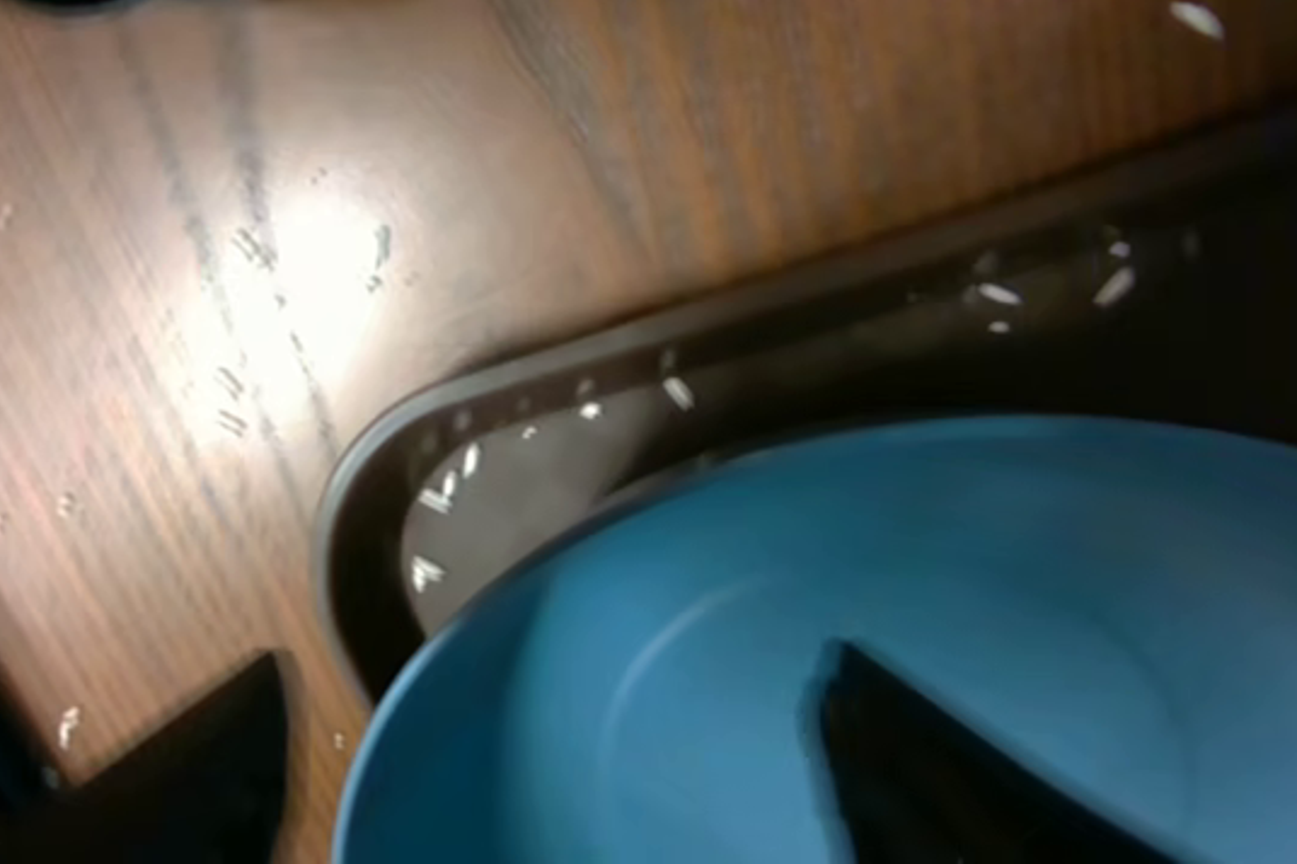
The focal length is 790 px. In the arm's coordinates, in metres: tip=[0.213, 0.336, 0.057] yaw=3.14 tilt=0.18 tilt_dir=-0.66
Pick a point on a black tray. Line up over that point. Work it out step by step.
Black tray: at (869, 335)
Going straight down, the gripper lands at: (591, 494)
Gap right in the picture ~ 0.049 m
Gap up in the picture ~ 0.034 m
Picture right, in the arm's axes = (cos(yaw), sin(yaw)) = (cos(3.14), sin(3.14)) = (-1.000, 0.002)
Picture up, in the arm's axes = (-sin(yaw), cos(yaw)) = (-0.002, -1.000)
Move = gap right * picture right + gap up * picture up = 0.049 * (-1.000, 0.002) + 0.034 * (-0.002, -1.000) = (-0.049, -0.034) m
Target = tip + move = (0.213, 0.336) + (-0.049, -0.034) = (0.164, 0.302) m
Length of the move = sqrt((-0.049)**2 + (-0.034)**2) = 0.060 m
Lined up before moving (within 0.02 m)? 0.060 >= 0.02, so no
